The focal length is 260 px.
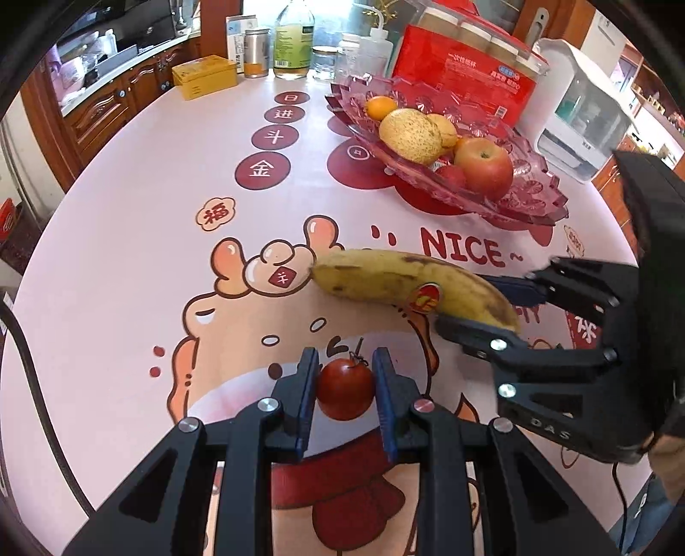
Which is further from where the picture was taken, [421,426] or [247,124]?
[247,124]

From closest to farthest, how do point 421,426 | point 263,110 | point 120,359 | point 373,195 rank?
point 421,426 < point 120,359 < point 373,195 < point 263,110

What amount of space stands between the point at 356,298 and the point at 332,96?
0.581 feet

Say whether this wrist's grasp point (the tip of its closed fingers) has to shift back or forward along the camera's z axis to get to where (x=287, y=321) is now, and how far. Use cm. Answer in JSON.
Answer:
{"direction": "forward", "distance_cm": 3.2}

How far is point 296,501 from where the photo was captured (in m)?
0.112

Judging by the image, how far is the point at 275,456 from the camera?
6.5 centimetres

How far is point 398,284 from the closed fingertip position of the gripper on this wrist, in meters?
0.055

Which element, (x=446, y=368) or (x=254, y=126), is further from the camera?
(x=254, y=126)

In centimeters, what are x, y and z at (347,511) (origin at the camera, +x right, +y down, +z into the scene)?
(0.4, 12.8, 11.2)

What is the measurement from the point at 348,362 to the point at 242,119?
0.328 meters

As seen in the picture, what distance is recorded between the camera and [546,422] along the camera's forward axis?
6.8 cm

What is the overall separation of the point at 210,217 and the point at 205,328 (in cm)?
9.6

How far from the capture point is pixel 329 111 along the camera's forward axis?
0.298 m

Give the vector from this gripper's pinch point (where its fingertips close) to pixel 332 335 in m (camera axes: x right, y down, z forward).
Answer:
(-0.005, -0.007, 0.032)

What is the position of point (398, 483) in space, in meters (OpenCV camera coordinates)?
(0.034, 0.115, 0.123)

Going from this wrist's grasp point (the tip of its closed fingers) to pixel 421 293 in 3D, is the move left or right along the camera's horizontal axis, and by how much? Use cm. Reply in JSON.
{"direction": "right", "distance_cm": 4.8}

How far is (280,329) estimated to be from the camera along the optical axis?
0.521ft

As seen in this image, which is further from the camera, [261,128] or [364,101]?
[261,128]

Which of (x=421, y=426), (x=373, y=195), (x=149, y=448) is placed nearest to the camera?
(x=421, y=426)

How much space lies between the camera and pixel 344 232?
7.93 inches

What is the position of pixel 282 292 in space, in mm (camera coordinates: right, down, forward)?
(-38, 2, 171)

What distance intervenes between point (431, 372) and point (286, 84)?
0.481 metres

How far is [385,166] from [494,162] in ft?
0.373

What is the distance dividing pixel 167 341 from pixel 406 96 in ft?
1.218

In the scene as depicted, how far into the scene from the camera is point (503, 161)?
0.660 ft

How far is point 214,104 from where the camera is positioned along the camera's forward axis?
0.293 m

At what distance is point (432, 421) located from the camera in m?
0.069
